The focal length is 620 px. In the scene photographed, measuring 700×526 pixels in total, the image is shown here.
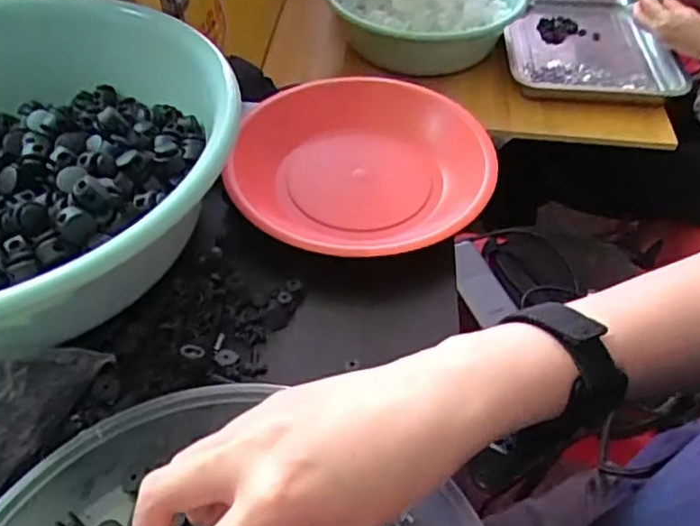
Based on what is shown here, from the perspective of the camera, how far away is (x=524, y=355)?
0.900ft

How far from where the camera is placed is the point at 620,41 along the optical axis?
1096mm

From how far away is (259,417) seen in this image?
0.869 feet

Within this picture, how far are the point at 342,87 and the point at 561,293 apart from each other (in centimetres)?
38.7

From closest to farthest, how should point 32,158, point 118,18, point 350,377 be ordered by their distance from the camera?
point 350,377, point 32,158, point 118,18

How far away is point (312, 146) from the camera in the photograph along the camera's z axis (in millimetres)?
505

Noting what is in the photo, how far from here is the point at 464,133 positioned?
1.586ft

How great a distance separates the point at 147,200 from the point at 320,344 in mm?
135

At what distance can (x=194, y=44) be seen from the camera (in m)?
0.428

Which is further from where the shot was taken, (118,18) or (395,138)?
(395,138)

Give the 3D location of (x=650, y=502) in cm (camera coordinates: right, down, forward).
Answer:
(12.3, 9.7, 25.2)

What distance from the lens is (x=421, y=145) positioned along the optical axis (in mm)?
493

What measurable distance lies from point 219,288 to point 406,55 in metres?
0.636

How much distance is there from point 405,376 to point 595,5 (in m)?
1.085

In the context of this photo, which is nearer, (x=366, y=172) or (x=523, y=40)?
(x=366, y=172)

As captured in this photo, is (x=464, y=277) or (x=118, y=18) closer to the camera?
(x=118, y=18)

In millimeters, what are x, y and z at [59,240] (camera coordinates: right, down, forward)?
(-146, -11, 319)

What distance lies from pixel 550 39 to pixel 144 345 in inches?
37.21

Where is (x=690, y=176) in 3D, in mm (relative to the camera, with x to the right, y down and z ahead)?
(571, -145, 1025)

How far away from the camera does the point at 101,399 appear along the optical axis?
0.348m

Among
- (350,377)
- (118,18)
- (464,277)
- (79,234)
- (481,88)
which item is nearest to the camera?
(350,377)

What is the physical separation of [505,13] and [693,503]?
2.759ft

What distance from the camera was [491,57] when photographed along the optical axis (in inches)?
37.53
